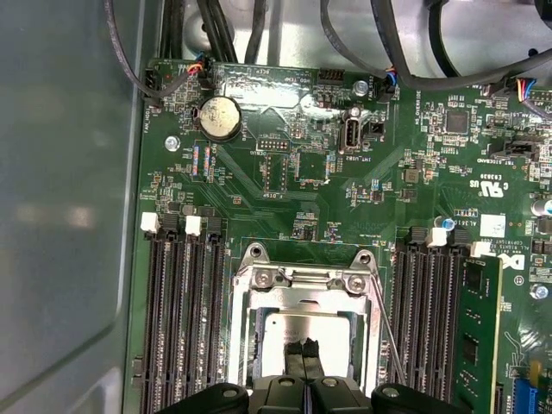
Is the surface at 486,402 more remote from the camera than the surface at 260,43? Yes or no?

No.

Is the surface at 380,84 more remote from the camera than the surface at 90,118? Yes or no?

Yes.

How far off is the surface at 496,90 from the cpu cover located at 246,328, in millimeters? Answer in a sentence.

I'd say 176 millimetres.

I'd like the distance from the camera to the cpu cover located at 246,328. I need it in millimeters. Answer in a sentence.

It's roughly 170 millimetres from the lens.

